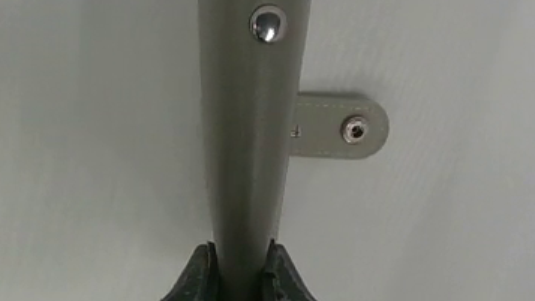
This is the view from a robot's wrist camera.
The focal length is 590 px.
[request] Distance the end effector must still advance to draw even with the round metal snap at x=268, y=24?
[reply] About 10 mm, forward only.
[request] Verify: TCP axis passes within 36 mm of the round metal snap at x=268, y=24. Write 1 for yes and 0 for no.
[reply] 0
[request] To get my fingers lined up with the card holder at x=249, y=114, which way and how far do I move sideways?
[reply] Roughly 2 mm to the right for the card holder at x=249, y=114.
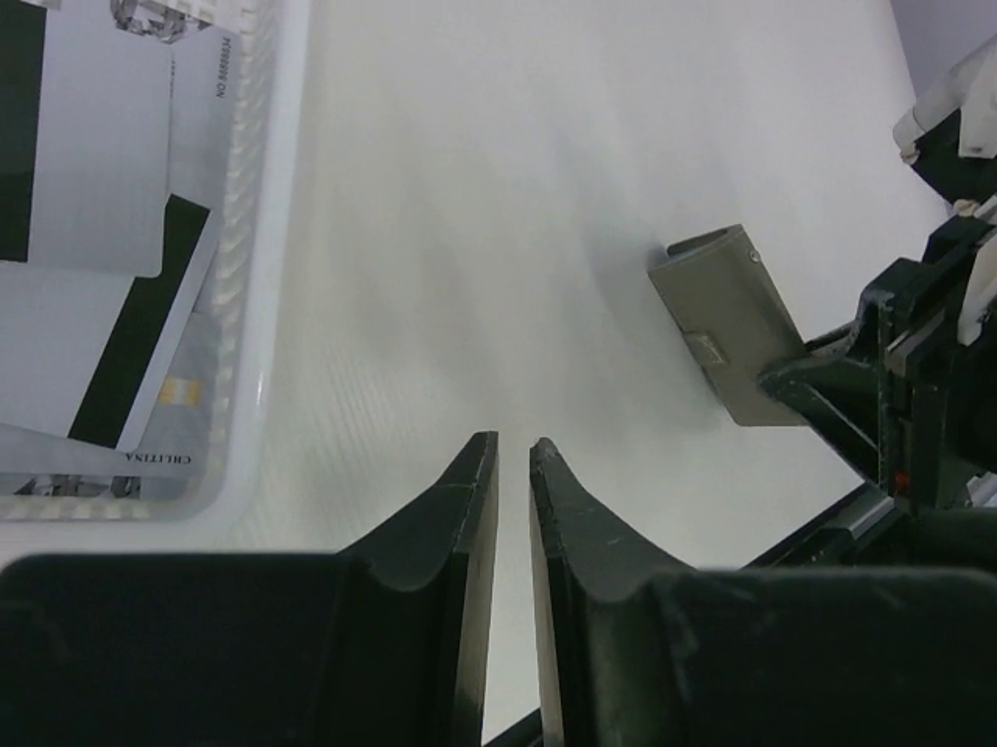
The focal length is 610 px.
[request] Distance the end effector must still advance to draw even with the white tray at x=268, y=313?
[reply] About 70 mm, forward only.
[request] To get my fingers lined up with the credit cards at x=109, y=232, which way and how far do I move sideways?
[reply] Roughly 129 mm to the left for the credit cards at x=109, y=232.
